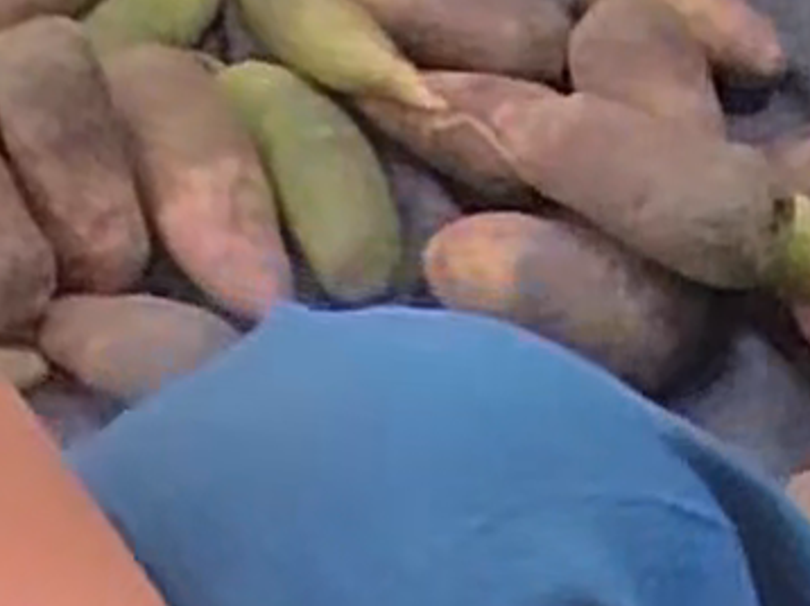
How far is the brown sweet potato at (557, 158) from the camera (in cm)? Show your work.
Edge pixels: (361, 103), (777, 243)
Real span ~ 22.7 cm
Apparent span = sqrt((777 - 361)**2 + (243 - 103)**2) = 439 px
Focal length ~ 1760 px
Distance = focal length * real span / apparent span = 1760 * 22.7 / 439 = 91.0 cm
